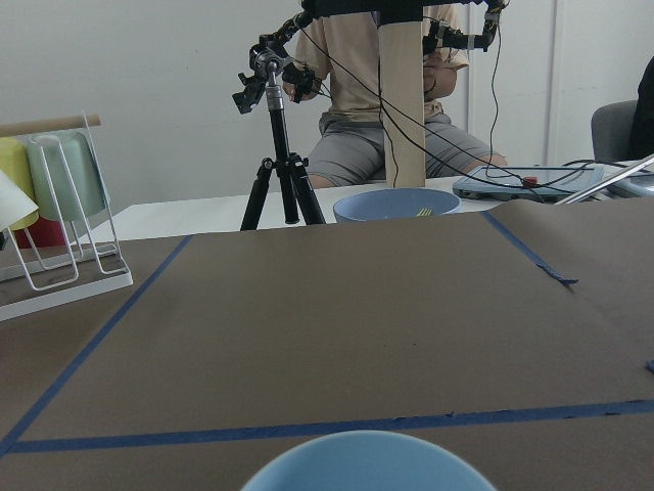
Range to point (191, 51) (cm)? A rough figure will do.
228 centimetres
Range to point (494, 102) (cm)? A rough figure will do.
242 centimetres
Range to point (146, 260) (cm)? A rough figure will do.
57 centimetres
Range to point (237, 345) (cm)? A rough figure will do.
37 centimetres
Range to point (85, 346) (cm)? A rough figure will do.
39 centimetres
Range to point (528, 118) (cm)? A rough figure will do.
245 centimetres
